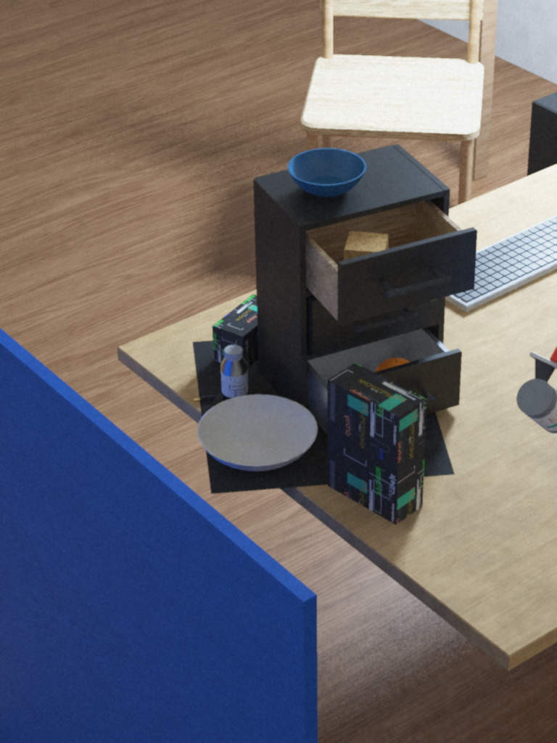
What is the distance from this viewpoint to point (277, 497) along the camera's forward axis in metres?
3.896

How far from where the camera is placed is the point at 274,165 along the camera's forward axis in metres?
5.162

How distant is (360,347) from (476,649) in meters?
0.788

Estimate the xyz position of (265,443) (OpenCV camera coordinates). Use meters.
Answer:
(-0.022, 0.117, 2.883)

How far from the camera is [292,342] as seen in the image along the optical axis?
9.442ft

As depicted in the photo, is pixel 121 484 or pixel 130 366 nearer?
pixel 121 484

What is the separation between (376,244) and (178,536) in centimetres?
63.6

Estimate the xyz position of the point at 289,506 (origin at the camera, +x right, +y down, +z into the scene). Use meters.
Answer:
(0.023, 0.292, 3.870)

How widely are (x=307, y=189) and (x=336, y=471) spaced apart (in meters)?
0.440

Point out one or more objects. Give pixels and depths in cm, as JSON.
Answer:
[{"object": "bottle", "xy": [233, 373], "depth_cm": 294.2}, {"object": "box", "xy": [376, 442], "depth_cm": 266.1}]

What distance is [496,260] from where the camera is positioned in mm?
3319

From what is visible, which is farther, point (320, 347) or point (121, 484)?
point (320, 347)

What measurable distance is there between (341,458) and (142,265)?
6.786 feet

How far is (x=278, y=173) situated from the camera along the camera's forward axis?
2.867 metres

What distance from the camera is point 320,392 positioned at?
2.867 metres

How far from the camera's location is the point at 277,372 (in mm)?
2980

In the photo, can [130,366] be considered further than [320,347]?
Yes

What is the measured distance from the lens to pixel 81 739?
2.911m
